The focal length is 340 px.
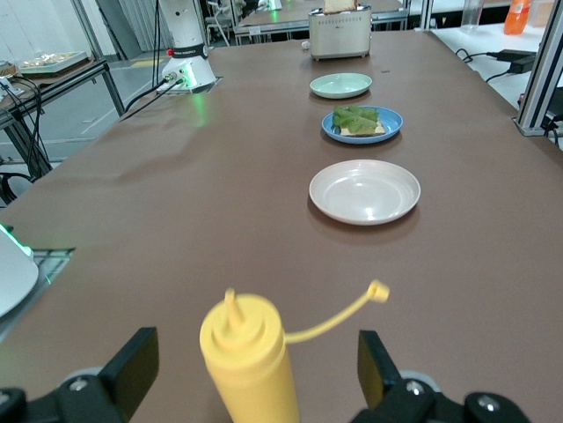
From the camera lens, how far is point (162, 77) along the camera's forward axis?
4.208 feet

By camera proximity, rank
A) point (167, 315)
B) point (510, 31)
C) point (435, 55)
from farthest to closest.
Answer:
point (510, 31), point (435, 55), point (167, 315)

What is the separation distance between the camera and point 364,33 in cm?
136.9

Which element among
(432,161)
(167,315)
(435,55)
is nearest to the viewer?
(167,315)

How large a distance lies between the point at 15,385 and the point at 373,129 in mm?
795

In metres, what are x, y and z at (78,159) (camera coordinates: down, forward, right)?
(-0.147, 0.924, -0.561)

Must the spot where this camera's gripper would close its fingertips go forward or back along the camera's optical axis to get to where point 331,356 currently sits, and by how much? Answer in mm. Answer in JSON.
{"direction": "forward", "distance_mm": 233}

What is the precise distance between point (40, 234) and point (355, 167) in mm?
636

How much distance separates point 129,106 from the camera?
121.9 centimetres

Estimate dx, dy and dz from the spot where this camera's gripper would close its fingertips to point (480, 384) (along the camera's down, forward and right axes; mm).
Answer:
(120, 189, 217)

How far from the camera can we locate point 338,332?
1.375 ft

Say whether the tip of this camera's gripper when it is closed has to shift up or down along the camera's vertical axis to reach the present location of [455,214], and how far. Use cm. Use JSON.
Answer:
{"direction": "up", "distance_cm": 5.7}

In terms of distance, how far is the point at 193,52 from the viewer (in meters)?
1.253

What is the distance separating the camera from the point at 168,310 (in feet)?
1.567

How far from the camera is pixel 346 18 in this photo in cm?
133.3

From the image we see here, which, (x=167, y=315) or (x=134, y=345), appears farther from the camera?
(x=167, y=315)

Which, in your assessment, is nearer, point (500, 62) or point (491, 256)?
point (491, 256)

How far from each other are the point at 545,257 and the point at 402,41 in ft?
4.619

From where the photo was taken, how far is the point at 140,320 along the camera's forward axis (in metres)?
0.469

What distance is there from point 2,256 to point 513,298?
2.333 ft

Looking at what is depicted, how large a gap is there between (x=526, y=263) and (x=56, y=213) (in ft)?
2.809

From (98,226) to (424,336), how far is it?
599mm

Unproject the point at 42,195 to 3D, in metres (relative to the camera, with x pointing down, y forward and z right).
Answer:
(-0.041, 0.783, -0.560)

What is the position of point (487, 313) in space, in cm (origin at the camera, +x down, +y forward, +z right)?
(12.4, 41.7, 25.2)

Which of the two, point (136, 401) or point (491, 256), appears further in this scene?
point (491, 256)

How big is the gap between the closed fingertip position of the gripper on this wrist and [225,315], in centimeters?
8.9

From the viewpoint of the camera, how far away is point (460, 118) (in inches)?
34.02
